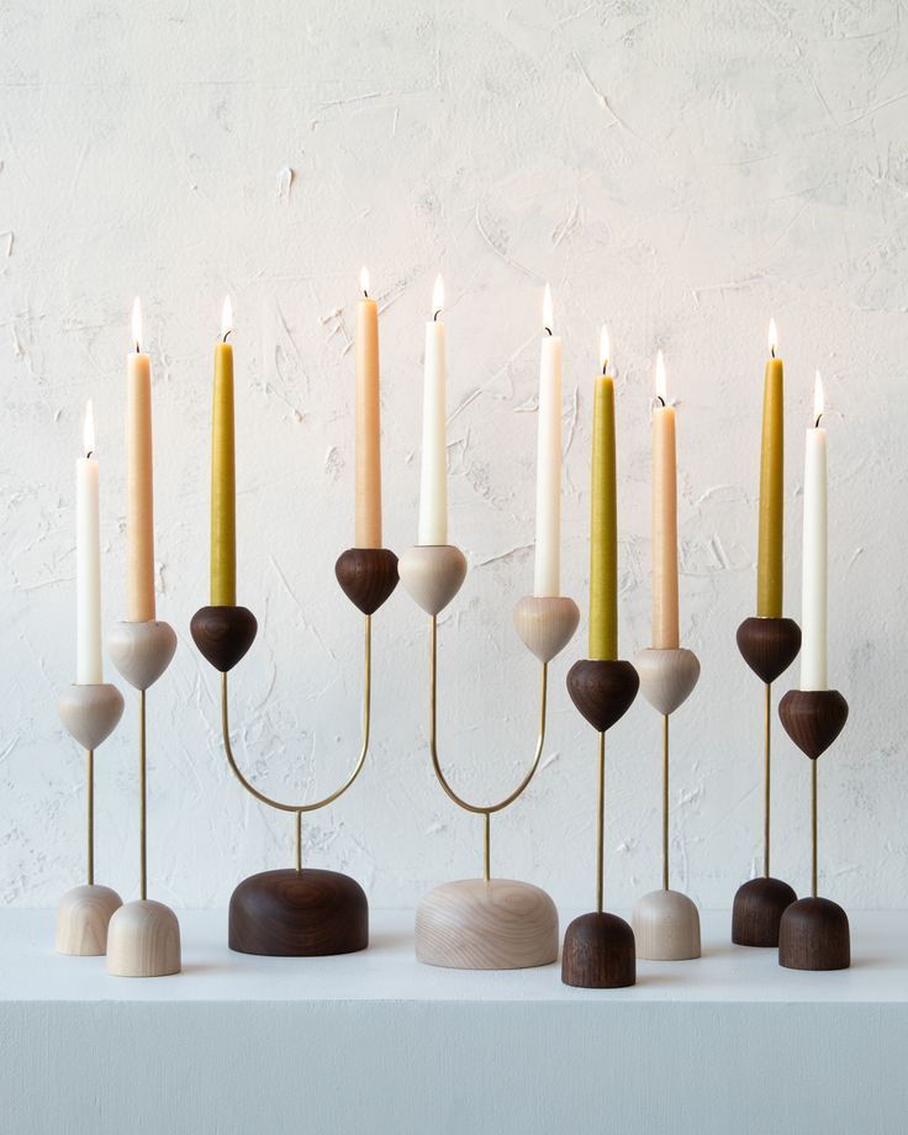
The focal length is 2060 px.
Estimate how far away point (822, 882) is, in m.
1.840
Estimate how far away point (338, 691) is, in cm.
184.9
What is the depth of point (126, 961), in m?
1.578
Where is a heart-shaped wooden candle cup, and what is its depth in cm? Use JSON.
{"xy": [813, 718], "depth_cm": 161.5}
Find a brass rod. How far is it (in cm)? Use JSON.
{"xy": [143, 793], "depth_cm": 163.0}
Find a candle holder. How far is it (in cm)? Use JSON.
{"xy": [485, 899], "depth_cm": 162.1}
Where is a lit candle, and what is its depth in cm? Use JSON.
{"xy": [602, 520], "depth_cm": 154.8}
